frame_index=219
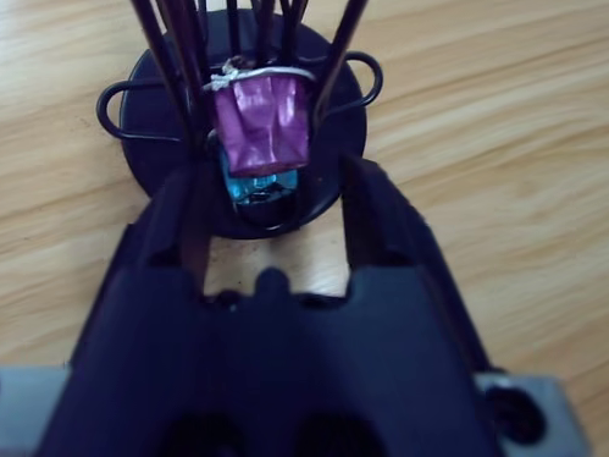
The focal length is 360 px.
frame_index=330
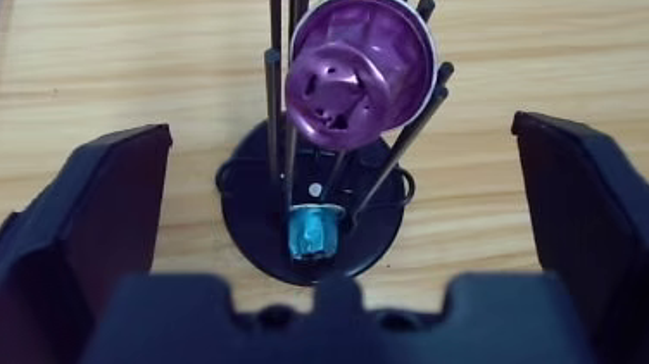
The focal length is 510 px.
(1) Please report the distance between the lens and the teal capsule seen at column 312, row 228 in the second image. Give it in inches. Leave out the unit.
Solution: 9.3
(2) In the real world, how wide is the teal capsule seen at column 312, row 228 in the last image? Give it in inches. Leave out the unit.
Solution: 0.9
